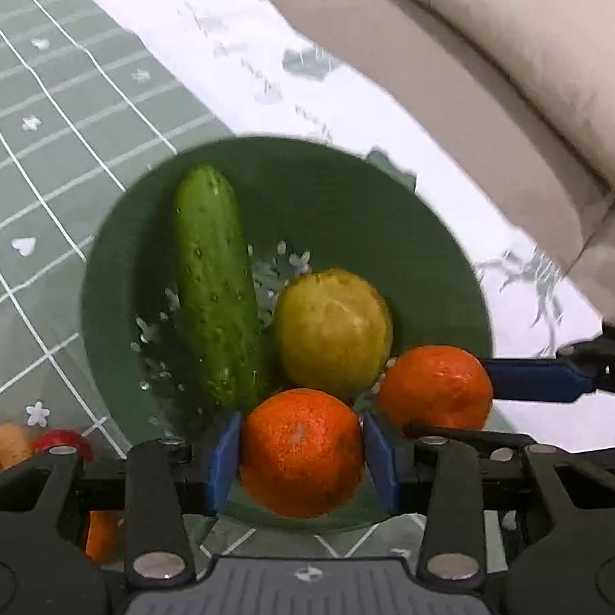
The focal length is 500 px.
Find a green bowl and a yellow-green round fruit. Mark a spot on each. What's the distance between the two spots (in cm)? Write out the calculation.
Green bowl: at (372, 202), depth: about 27.5 cm
Yellow-green round fruit: at (332, 326), depth: about 24.1 cm
Difference in the image plane: about 7.2 cm
Depth difference = 27.5 - 24.1 = 3.4 cm
Distance = sqrt(difference in the image plane^2 + depth difference^2) = sqrt(7.2^2 + 3.4^2) = 8.0 cm
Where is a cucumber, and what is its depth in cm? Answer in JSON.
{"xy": [214, 290], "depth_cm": 22.5}
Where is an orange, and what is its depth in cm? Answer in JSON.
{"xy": [303, 461], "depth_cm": 12.8}
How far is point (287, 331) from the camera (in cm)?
24.9
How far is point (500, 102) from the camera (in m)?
0.479
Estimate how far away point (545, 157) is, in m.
0.468
